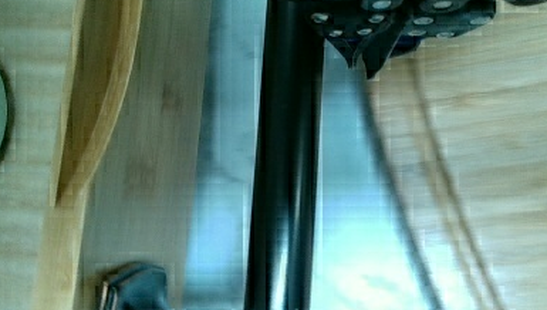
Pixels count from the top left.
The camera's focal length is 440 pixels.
In this picture, how far from the camera is point (334, 211)? -> 22.3 cm
If I'm looking through this camera, how far away is point (469, 131)? -> 20.9 cm
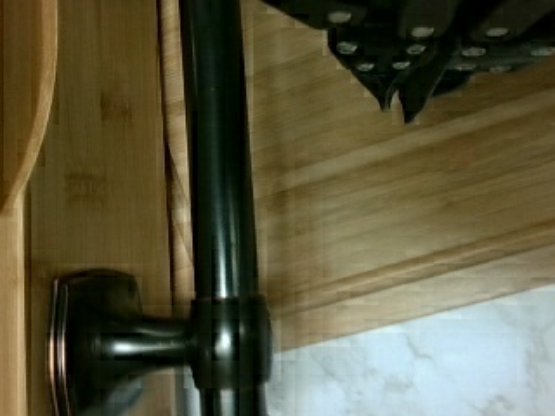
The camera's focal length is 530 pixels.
In this picture, how far from the camera is point (169, 231)? -> 25.8 cm
If I'm looking through this camera, how far away is point (16, 167)? -> 17.2 cm
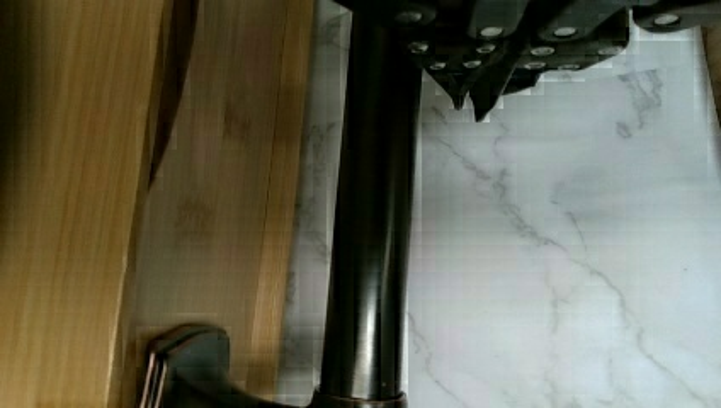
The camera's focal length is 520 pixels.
In this picture, how far from the camera is point (692, 376)? -> 20.8 cm
If I'm looking through this camera, how far away is point (437, 138)? -> 23.2 cm
